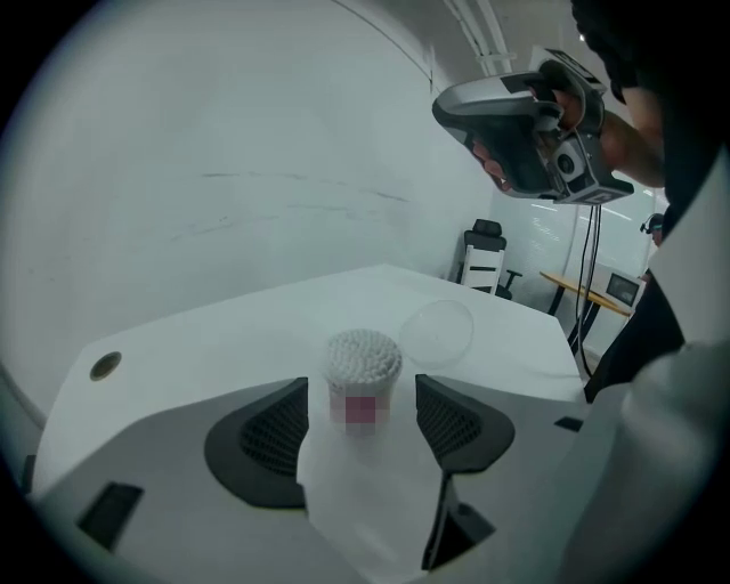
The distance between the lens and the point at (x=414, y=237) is one hundred fourteen centimetres.
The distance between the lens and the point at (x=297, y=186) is fifty-two centimetres.
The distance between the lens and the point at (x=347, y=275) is fifty-two centimetres.
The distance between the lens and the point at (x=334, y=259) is seventy-four centimetres.
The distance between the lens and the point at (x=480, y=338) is twenty-seven centimetres.
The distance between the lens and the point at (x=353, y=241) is seventy-eight centimetres.
